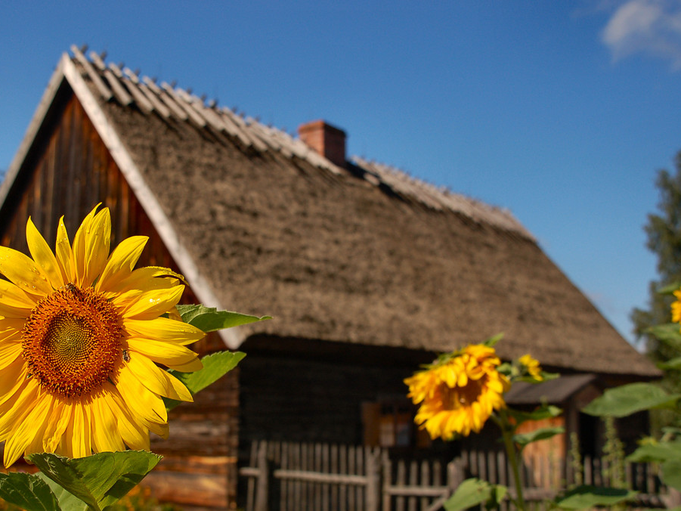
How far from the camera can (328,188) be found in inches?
492

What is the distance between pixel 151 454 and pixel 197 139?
10.1 m

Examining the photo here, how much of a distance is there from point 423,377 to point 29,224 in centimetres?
153

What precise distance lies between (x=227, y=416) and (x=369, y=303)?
268 centimetres

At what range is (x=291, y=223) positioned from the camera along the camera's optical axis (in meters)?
10.4

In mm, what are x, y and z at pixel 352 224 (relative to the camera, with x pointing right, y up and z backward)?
(193, 499, -11775)

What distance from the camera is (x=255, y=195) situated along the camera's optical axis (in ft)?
34.0

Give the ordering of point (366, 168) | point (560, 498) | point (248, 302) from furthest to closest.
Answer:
point (366, 168) → point (248, 302) → point (560, 498)

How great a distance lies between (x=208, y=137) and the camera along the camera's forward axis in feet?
36.1

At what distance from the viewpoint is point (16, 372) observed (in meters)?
1.13

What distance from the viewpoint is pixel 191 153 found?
33.0 ft

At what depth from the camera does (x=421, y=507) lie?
8.16 meters

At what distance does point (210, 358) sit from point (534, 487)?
30.3 ft

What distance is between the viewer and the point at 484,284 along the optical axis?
45.3 feet

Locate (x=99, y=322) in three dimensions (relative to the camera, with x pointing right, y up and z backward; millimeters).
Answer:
(-373, -103, -1096)

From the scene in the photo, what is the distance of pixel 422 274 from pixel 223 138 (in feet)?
13.0

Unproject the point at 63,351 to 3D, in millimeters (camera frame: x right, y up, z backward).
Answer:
(-431, -150, -1097)

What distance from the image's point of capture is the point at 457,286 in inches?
499

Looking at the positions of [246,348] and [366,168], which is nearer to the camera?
[246,348]

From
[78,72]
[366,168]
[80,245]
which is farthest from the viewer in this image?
[366,168]

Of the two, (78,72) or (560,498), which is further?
(78,72)

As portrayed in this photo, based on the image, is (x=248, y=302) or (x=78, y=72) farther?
(x=78, y=72)

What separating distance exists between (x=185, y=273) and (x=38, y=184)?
4.03 meters
